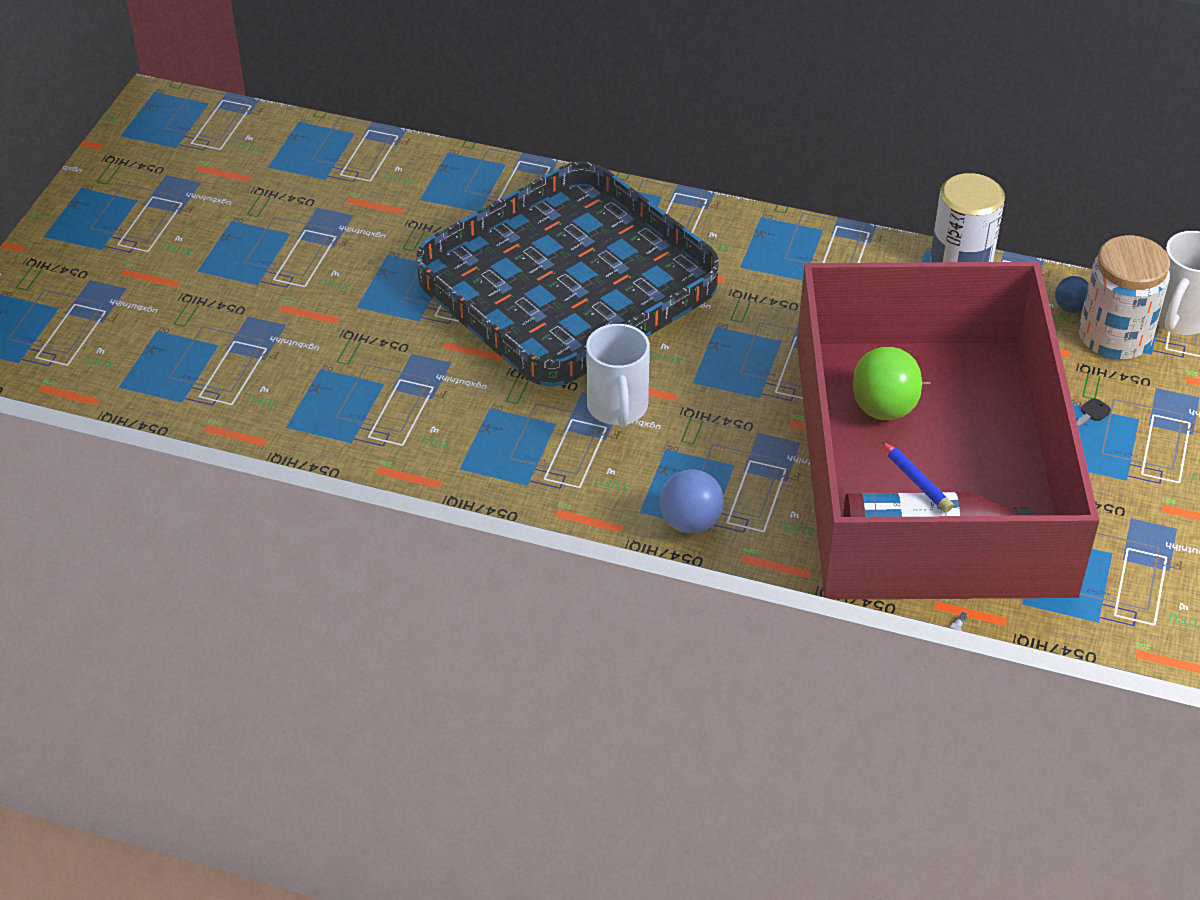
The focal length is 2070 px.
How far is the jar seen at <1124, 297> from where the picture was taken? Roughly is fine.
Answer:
2.3 m
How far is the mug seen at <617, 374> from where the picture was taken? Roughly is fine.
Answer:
2.2 m
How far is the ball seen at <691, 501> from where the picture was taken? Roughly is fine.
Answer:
2.1 m
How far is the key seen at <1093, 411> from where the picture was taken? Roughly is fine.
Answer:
2.3 m
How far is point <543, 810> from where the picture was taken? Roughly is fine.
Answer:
2.3 m
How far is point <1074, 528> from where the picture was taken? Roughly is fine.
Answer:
2.0 m
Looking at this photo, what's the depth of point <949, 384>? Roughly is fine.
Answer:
2.3 m
